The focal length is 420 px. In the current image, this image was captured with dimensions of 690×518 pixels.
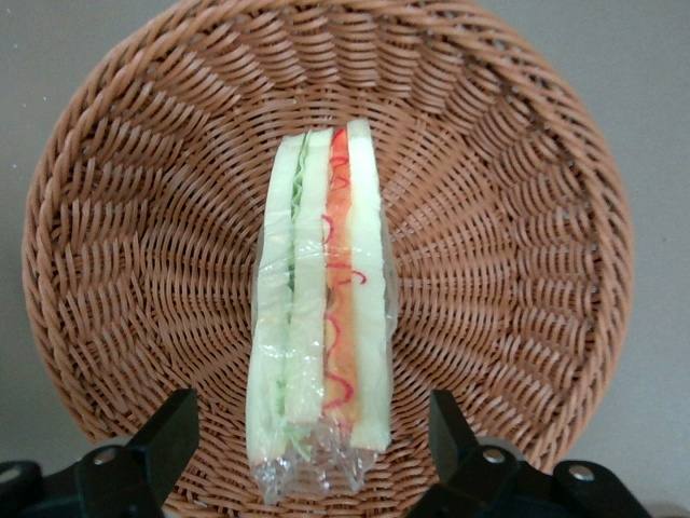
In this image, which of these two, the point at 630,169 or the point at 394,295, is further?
the point at 630,169

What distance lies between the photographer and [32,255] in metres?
0.20

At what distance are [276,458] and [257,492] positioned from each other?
13.7cm

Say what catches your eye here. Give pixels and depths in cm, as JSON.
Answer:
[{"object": "basket", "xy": [518, 216], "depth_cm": 23.0}, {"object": "sandwich", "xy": [319, 313], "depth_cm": 14.8}]

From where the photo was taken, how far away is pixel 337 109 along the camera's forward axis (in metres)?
0.22

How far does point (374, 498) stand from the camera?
0.25 metres

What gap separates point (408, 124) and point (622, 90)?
0.405 ft

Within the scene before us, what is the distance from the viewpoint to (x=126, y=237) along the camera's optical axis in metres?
0.23

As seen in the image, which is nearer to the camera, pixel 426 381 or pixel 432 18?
pixel 432 18

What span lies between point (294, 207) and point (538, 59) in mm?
120

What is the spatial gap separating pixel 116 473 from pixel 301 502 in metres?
0.18

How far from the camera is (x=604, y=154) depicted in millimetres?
182

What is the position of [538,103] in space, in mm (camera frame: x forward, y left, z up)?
(178, -81, 69)

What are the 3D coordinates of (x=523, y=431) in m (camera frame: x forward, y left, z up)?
(0.222, -0.094, -0.089)

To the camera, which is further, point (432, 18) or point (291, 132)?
point (291, 132)

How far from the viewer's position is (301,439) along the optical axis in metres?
0.14

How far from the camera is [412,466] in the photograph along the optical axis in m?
0.25

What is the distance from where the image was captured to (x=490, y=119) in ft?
0.67
